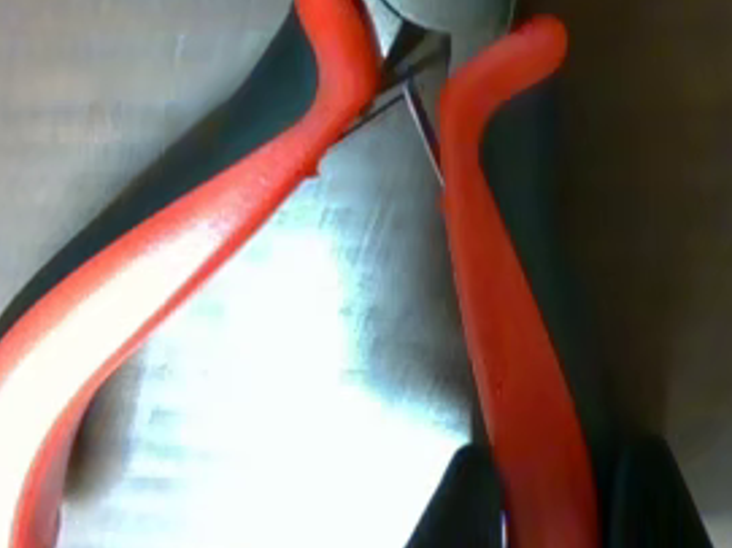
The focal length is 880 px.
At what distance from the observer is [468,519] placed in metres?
0.079

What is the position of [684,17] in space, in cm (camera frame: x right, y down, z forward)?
(3.0, -2.4, 7.7)

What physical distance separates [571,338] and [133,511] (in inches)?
2.41

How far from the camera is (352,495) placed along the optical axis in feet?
0.354

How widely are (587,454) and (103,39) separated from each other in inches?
2.58

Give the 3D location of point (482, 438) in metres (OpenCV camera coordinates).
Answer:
(0.013, 0.018, 0.100)

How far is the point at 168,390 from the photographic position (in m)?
0.108

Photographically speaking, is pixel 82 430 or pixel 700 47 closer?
pixel 700 47

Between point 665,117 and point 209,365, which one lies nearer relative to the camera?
point 665,117

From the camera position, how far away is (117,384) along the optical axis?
0.361 feet

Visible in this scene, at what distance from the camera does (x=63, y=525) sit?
0.121 m

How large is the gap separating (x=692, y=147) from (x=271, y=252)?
4.6 centimetres

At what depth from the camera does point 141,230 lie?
91 mm

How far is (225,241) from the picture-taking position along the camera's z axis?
0.297ft

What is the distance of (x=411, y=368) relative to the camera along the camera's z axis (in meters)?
0.099

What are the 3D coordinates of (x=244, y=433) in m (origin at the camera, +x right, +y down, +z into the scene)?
(-0.014, 0.018, 0.108)

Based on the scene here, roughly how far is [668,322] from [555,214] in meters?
0.017

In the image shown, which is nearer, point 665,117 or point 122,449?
point 665,117

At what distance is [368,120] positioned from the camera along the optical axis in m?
0.089

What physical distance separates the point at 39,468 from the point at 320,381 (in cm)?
3.1
